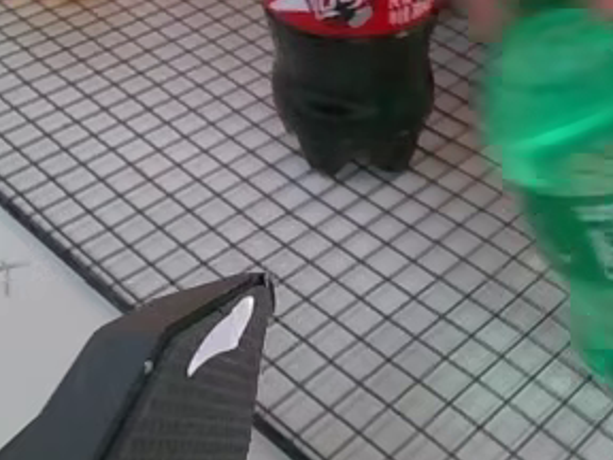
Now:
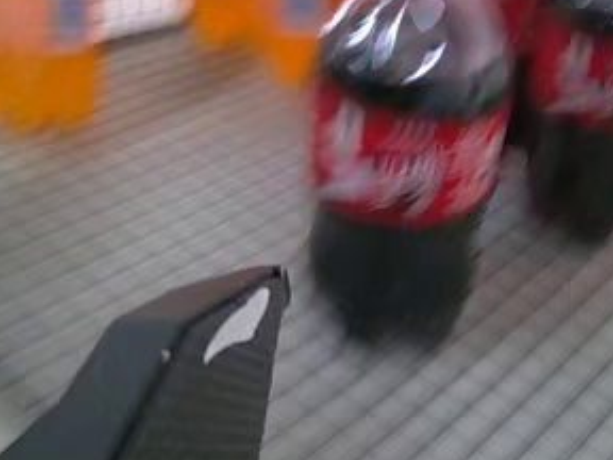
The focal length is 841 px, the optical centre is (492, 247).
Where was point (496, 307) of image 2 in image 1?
[457, 132]
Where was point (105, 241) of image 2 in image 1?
[103, 79]
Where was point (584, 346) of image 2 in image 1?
hidden
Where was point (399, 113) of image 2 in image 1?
out of view
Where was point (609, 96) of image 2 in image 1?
out of view
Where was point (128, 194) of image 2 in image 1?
[127, 38]
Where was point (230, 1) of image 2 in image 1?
out of view
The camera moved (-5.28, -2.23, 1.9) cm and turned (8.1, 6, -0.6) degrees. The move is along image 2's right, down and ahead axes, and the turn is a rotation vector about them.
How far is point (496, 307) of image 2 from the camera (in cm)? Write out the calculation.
Match in image 1: (457, 132)
Lens distortion: small
Without the rotation = (457, 132) rotated by (-8.1, -6, 0.6) degrees = (369, 250)
Shift in x = 369 − 496 = -127 px
Pixels from centre = 369 − 492 = -123 px
Depth = (focal length × move right − pixels from centre × move ahead) / shift = (841 × (-5.28) − (-123) × 1.9) / (-127) = (-4440.48 − (-233.7)) / (-127) = -4206.78 / (-127) = 33.1 cm
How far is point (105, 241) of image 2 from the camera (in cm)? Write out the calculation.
Match in image 1: (103, 79)
Lens distortion: small
Without the rotation = (103, 79) rotated by (-8.1, -6, 0.6) degrees = (0, 190)
Shift in x = 0 − 105 = -105 px
Pixels from centre = 0 − 492 = -492 px
Depth = (focal length × move right − pixels from centre × move ahead) / shift = (841 × (-5.28) − (-492) × 1.9) / (-105) = (-4440.48 − (-934.8)) / (-105) = -3505.68 / (-105) = 33.4 cm
